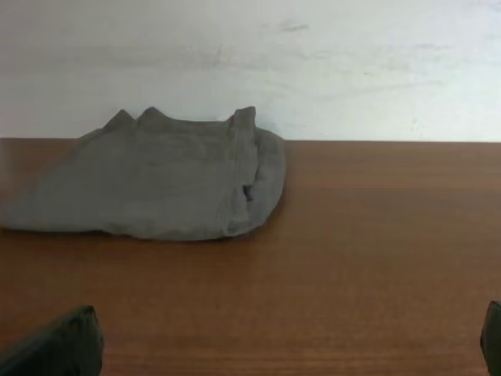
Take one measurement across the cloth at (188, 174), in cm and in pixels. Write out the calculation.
True size ≈ 29.8 cm
Edges: (45, 174), (284, 174)
Size in pixels = 284 - 45 = 239 px
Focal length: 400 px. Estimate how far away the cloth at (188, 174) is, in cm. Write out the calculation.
Depth = focal length · true size / size in pixels = 400 · 29.8 / 239 = 49.9 cm
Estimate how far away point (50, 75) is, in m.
0.598
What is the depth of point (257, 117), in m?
0.618
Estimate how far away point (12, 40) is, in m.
0.575
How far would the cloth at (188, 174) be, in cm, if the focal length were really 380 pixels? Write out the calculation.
Depth = focal length · true size / size in pixels = 380 · 29.8 / 239 = 47.4 cm
